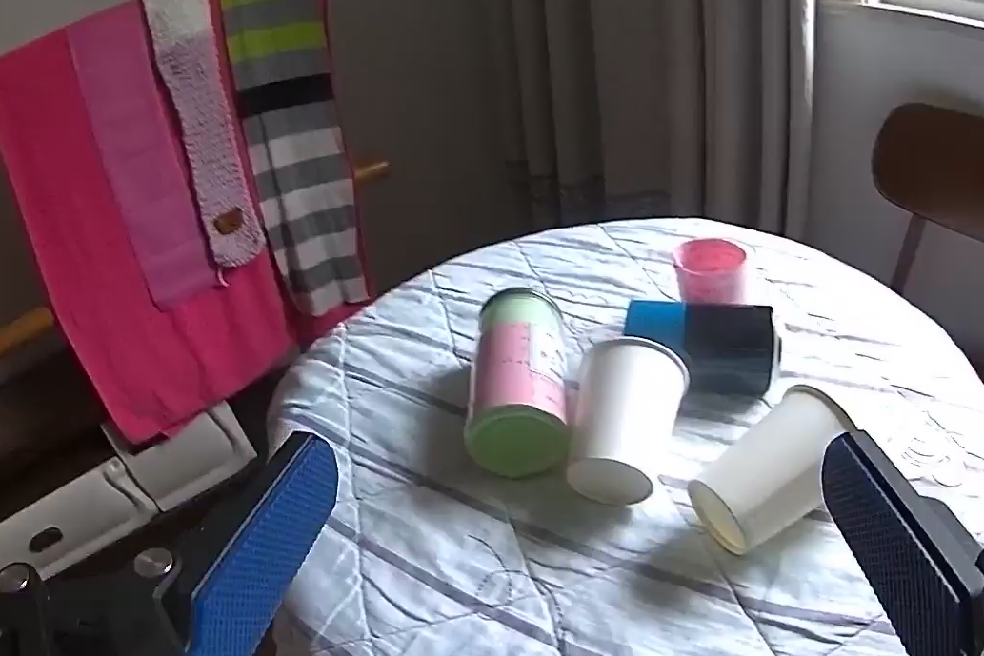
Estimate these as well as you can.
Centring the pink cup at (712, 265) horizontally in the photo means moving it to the left.
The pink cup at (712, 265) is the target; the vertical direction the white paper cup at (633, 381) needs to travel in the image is up.
